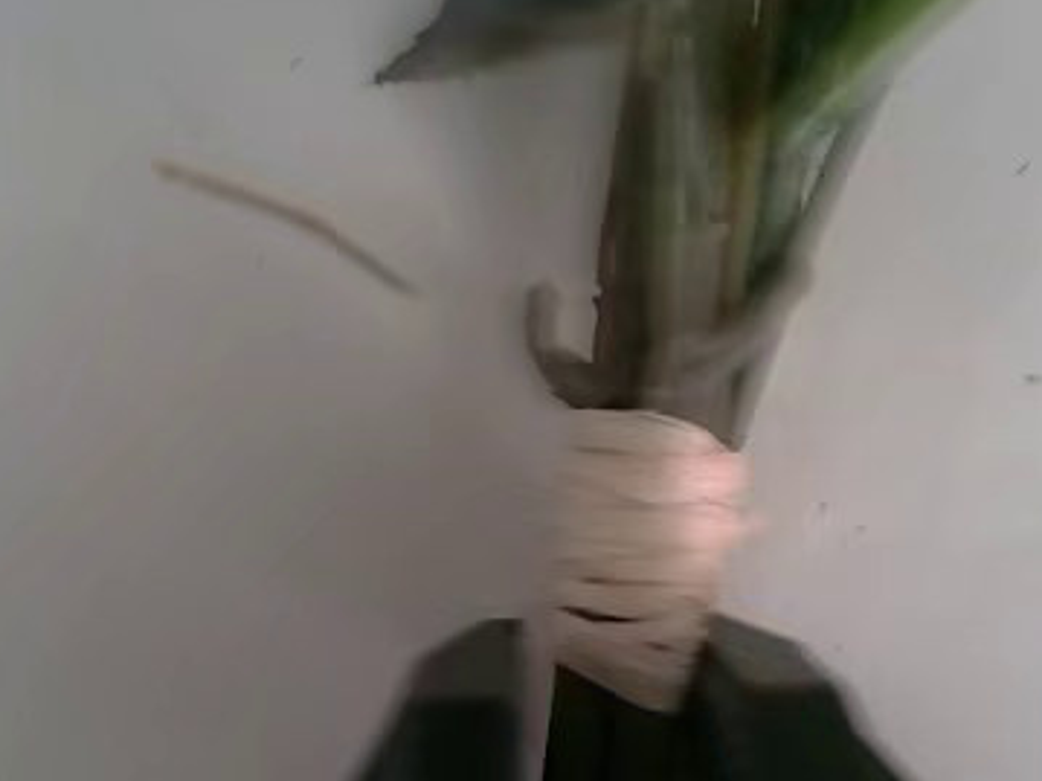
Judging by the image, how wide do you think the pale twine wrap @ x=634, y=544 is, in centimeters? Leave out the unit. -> 1.3
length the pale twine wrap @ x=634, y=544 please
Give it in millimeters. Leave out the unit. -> 21
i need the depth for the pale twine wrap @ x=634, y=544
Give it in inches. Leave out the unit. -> 3.4
